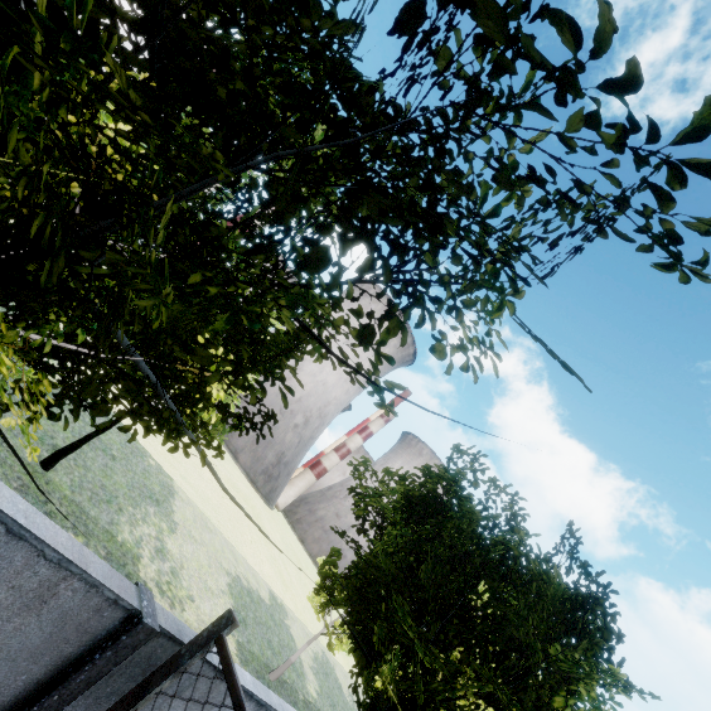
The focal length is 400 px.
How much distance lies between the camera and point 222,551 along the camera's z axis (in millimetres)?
22464

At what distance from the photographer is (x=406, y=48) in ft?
6.48

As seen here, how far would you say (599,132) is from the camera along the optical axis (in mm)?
1639

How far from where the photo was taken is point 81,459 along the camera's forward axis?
41.7 feet

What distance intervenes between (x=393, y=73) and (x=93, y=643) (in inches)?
226

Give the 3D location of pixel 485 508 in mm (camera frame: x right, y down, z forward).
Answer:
(3796, 4445, 11972)

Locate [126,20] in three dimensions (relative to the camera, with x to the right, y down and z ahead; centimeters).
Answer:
(-196, -287, 334)

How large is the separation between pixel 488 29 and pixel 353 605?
12.7 meters

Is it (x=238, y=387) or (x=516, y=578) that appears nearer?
(x=238, y=387)

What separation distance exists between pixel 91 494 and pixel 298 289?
38.5 feet

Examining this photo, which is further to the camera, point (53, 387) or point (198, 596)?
point (198, 596)

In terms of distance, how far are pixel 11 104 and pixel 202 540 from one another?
70.3ft

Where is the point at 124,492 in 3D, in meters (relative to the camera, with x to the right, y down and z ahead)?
(-8.23, 4.82, 14.39)

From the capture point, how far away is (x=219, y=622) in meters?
2.17

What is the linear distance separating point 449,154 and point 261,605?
2554 cm

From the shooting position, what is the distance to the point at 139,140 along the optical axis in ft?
13.1

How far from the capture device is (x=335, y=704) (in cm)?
2556

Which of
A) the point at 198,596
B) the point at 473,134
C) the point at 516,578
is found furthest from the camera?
the point at 198,596

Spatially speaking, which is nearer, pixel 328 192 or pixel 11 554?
pixel 11 554

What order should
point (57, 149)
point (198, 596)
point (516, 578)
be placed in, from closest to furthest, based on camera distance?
point (57, 149)
point (516, 578)
point (198, 596)

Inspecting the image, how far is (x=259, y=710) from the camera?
283 cm

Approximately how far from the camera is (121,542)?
38.9 feet

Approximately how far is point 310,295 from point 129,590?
2.69 meters
